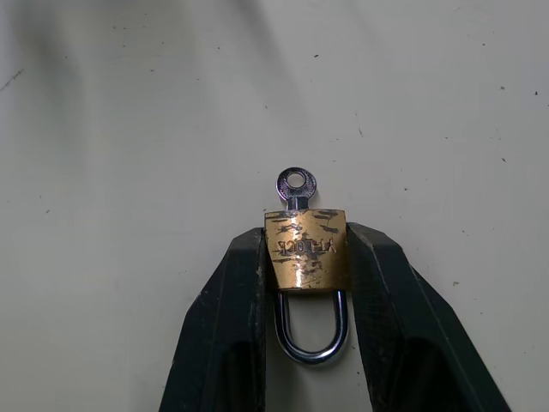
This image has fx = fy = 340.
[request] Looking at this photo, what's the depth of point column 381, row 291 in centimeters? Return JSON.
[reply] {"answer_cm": 6.8}
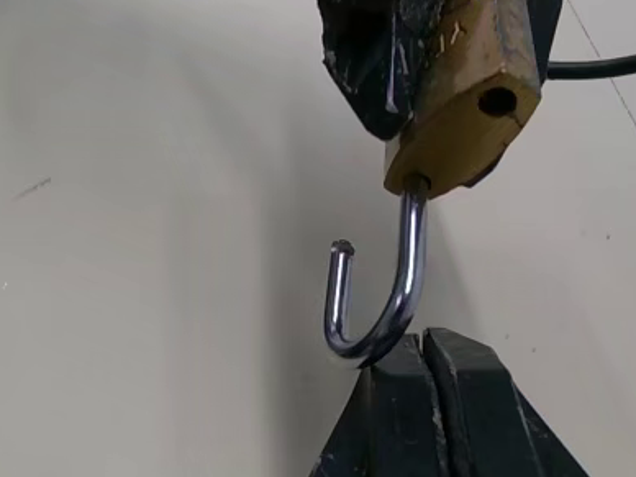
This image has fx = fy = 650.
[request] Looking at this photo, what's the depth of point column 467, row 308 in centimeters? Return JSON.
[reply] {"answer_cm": 27.2}
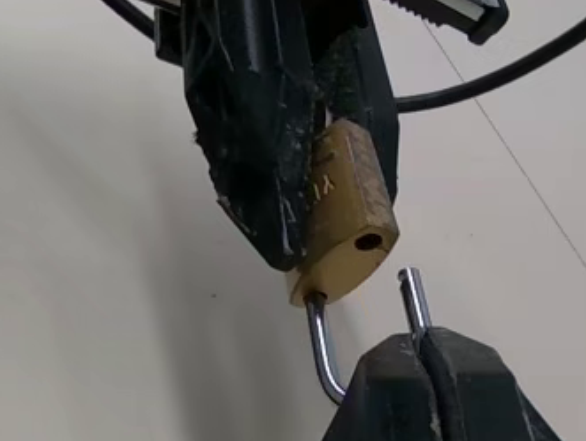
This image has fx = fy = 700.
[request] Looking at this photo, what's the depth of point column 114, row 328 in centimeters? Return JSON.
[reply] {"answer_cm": 25.5}
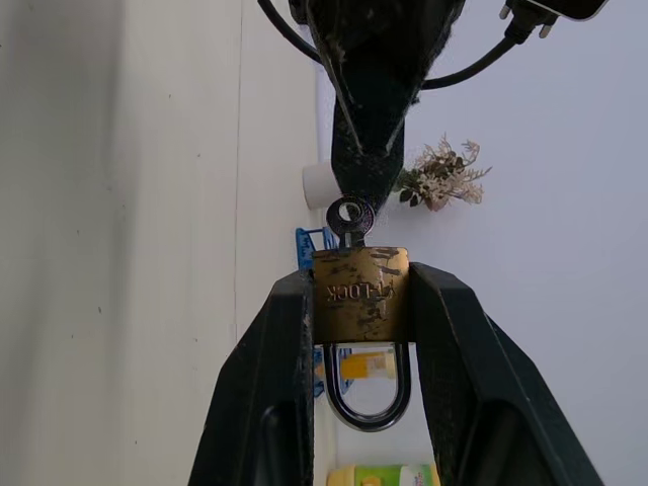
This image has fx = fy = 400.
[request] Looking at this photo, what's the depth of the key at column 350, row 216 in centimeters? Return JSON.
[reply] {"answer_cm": 10.8}
